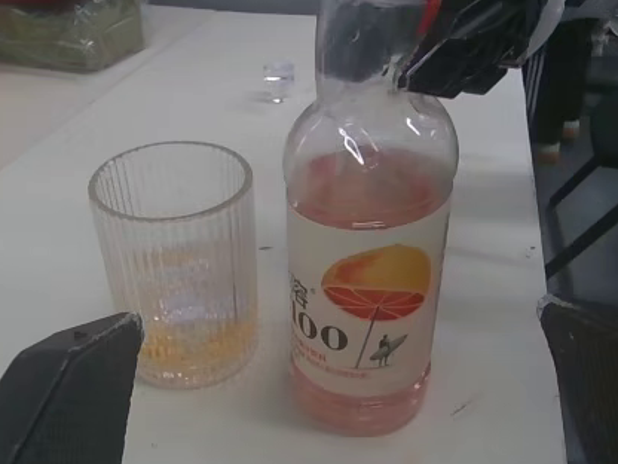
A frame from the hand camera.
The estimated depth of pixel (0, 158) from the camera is 0.46m.
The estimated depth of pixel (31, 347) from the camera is 0.08m.
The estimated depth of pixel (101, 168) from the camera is 0.25m.
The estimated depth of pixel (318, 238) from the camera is 0.21m.
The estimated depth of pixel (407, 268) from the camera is 0.21m.
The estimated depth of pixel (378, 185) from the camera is 0.20m.
